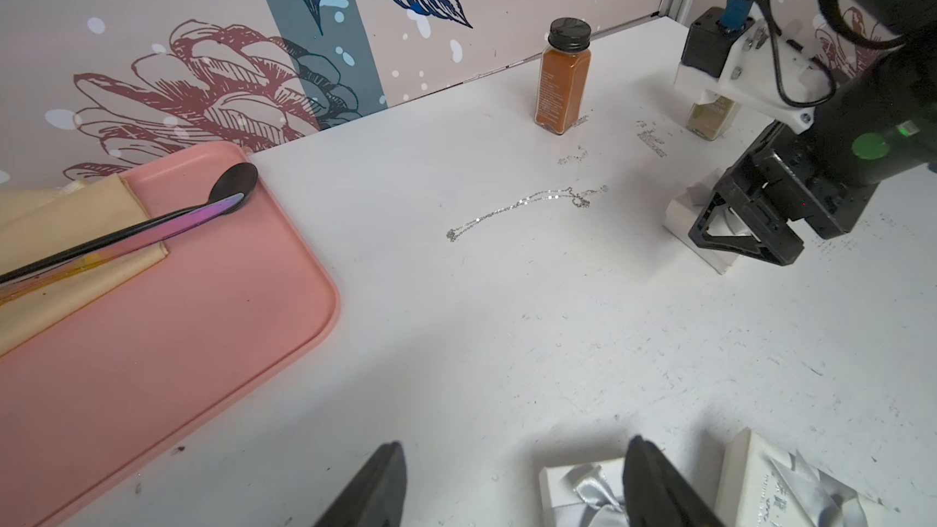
**Question:** I'd like to know the width of the orange spice bottle.
**Answer:** 0.051 m.

**Question:** Estimate, in the real 3D scene, the distance from the orange spice bottle at (561, 81) to the dark spoon at (161, 223).
**Answer:** 0.394 m.

**Question:** How far into the scene is the orange spice bottle, counting from the camera?
**Answer:** 0.394 m.

**Question:** Give me the range from the camera to the dark spoon.
**Answer:** 0.321 m.

